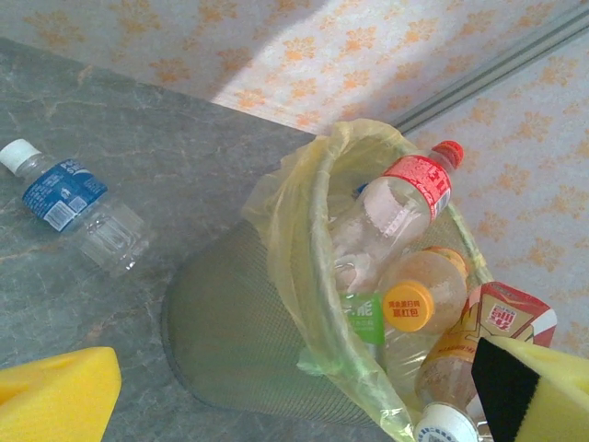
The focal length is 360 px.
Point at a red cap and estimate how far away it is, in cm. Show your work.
Location: (451, 149)
Opposite edges: (440, 143), (462, 160)
Span in the image = sqrt((462 - 440)^2 + (160 - 143)^2) = 28 px
Physical span ≈ 2.9 cm
Depth = focal length * physical span / span in the image = 360 * 2.9 / 28 = 37.3 cm
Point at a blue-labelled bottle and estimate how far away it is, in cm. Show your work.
Location: (64, 193)
Opposite edges: (51, 226), (94, 176)
Span in the image = sqrt((94 - 51)^2 + (226 - 176)^2) = 66 px
Physical span ≈ 6.2 cm
Depth = focal length * physical span / span in the image = 360 * 6.2 / 66 = 33.8 cm
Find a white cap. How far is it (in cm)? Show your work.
Location: (443, 424)
Opposite edges: (419, 422), (471, 422)
Span in the image = 471 - 419 = 52 px
Physical span ≈ 2.9 cm
Depth = focal length * physical span / span in the image = 360 * 2.9 / 52 = 20.1 cm
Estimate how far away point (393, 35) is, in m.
0.55
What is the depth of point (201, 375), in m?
0.38
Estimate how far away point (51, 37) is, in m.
0.42
